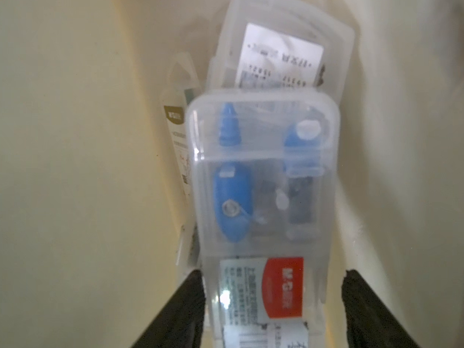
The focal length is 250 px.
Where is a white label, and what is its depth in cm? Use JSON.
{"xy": [271, 345], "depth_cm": 10.1}
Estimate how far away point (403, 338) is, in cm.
6.6
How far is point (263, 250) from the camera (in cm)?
9.4
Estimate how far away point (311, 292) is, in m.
0.10
